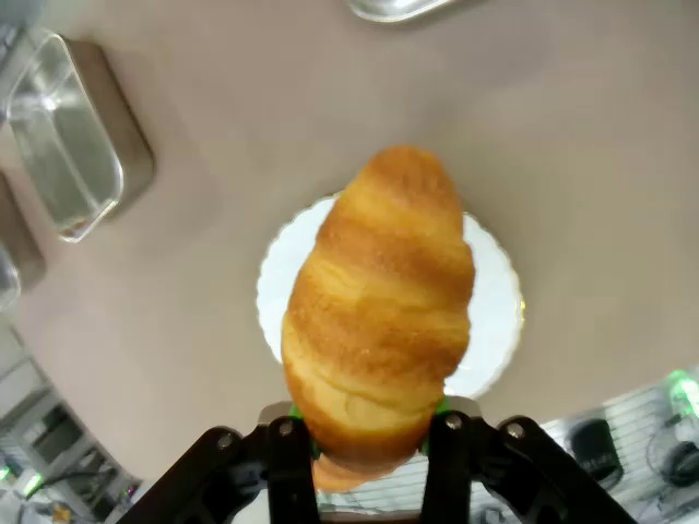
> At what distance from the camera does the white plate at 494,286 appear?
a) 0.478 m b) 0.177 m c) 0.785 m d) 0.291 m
d)
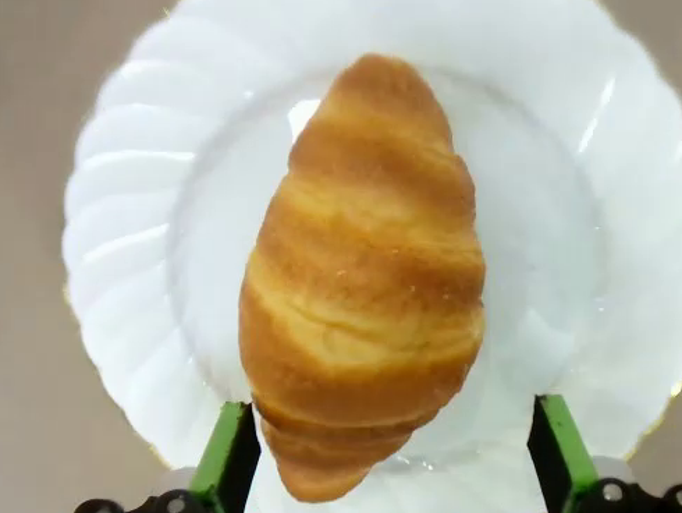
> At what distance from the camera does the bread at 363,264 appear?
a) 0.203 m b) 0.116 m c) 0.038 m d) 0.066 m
b)
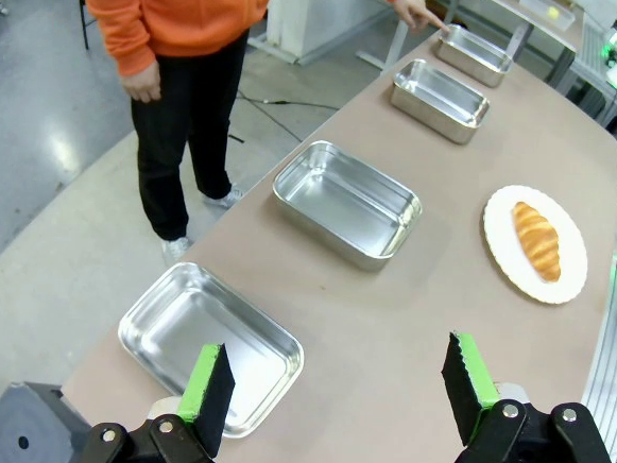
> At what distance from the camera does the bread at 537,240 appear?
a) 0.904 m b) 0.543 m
b)
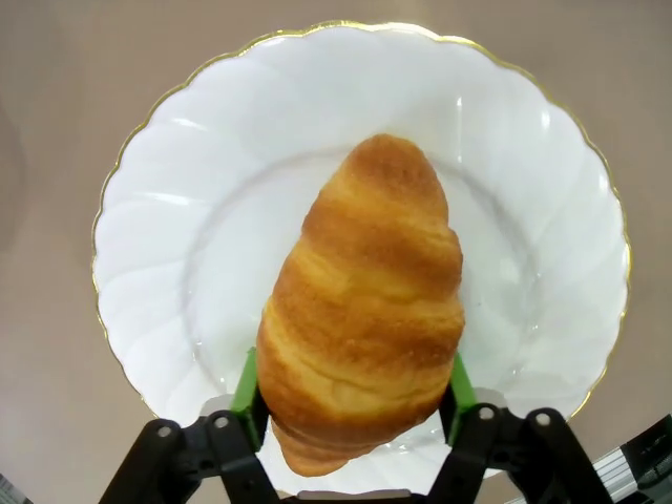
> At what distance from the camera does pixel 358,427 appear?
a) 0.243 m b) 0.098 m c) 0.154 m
b)
